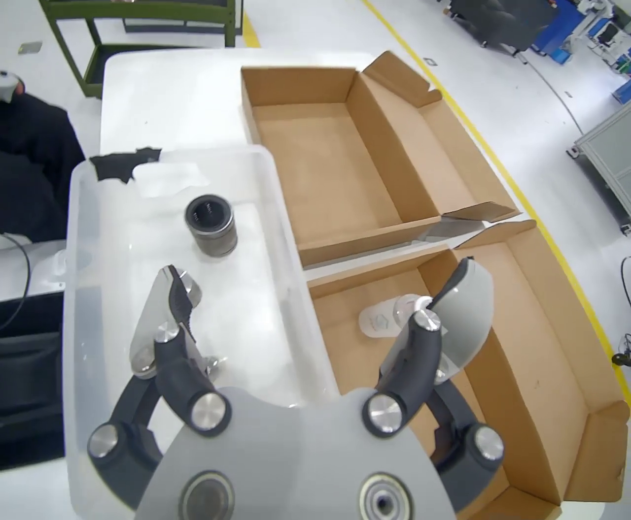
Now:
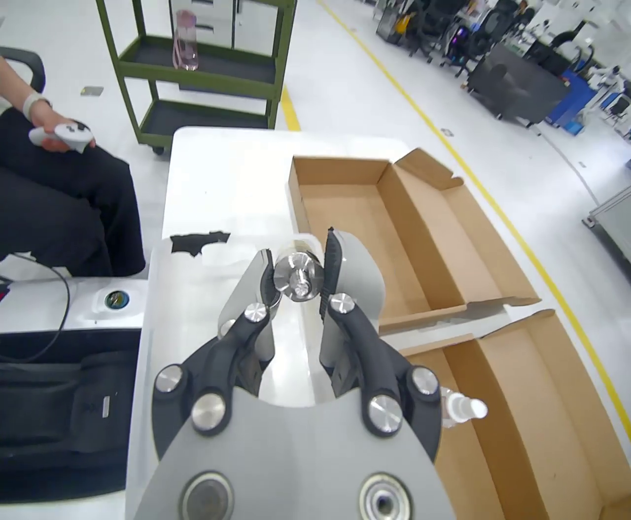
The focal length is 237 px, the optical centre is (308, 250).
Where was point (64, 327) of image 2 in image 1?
[28, 293]
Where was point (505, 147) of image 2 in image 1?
[491, 77]
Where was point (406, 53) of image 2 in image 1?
out of view
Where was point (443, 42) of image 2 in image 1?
out of view
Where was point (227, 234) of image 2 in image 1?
[158, 150]
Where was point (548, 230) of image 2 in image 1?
[533, 162]
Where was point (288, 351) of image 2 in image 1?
[249, 284]
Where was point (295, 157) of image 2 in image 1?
[243, 69]
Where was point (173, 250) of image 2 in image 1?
[100, 177]
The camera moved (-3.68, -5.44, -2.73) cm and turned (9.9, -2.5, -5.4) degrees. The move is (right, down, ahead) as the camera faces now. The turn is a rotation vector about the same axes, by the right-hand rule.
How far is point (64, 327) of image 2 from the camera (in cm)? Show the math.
In image 1: (28, 293)
Lens distortion: too large to triangulate
Depth by eye ≈ 46.6 cm
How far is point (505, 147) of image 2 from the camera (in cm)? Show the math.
In image 1: (491, 77)
Lens distortion: too large to triangulate
Depth by eye ≈ 211.5 cm
